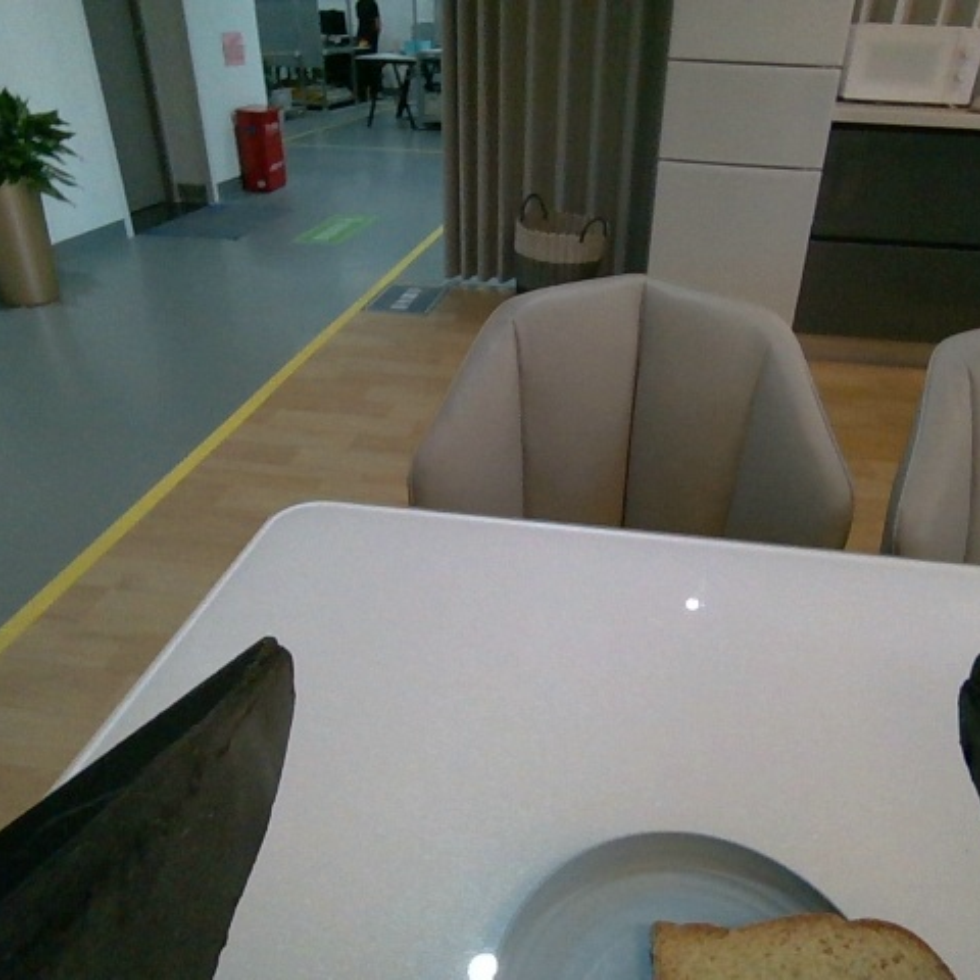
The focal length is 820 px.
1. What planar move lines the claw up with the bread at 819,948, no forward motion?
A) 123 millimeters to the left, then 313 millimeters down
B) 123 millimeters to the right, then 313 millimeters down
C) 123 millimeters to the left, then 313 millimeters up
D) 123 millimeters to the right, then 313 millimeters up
B) 123 millimeters to the right, then 313 millimeters down
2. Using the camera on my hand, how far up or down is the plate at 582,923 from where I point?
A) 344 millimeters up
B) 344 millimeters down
B) 344 millimeters down
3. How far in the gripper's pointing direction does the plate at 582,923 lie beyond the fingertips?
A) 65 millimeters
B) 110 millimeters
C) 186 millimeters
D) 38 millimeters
C) 186 millimeters
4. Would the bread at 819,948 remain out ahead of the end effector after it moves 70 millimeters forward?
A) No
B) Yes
B) Yes
